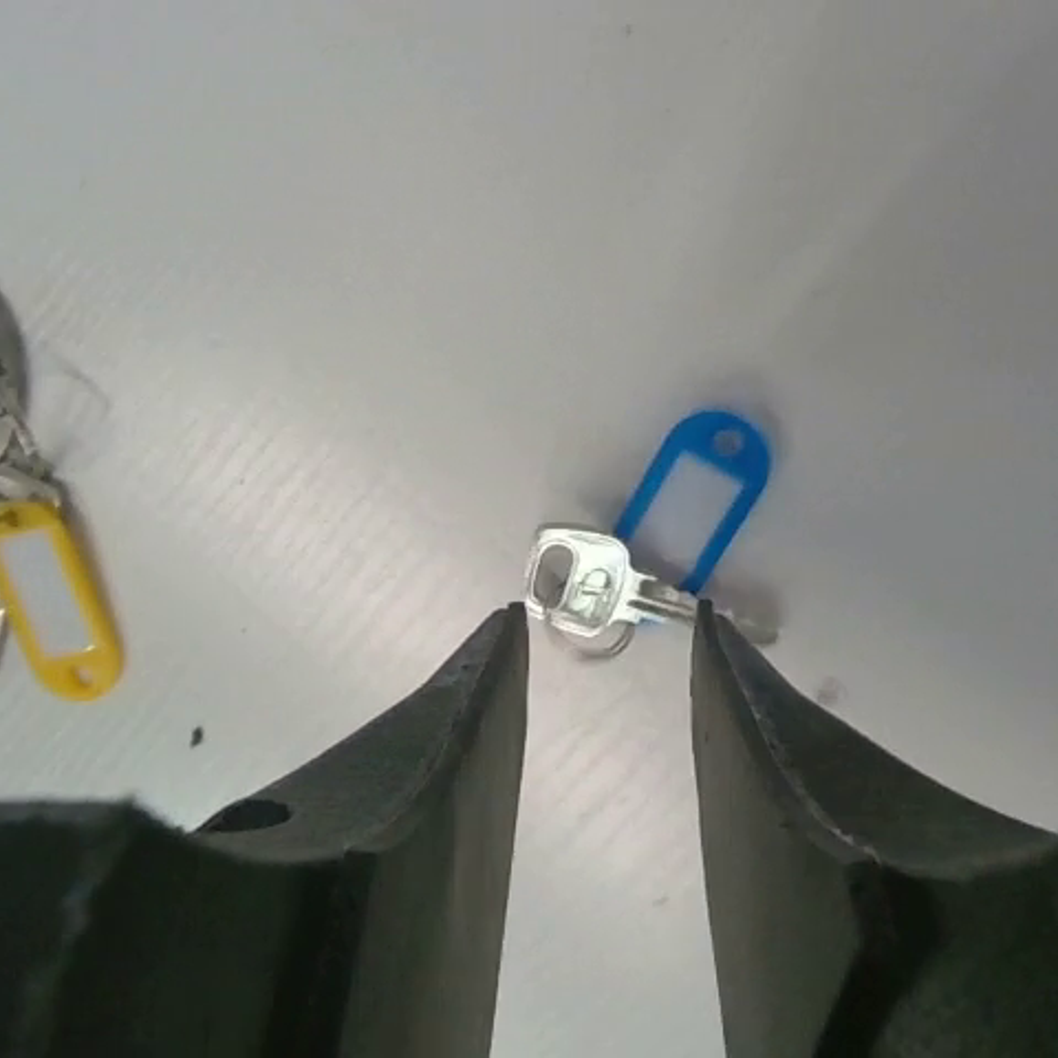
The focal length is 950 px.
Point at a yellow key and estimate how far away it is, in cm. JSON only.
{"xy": [27, 545], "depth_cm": 21.4}
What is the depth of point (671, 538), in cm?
19.7
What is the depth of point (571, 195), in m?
0.188
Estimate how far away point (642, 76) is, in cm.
18.2
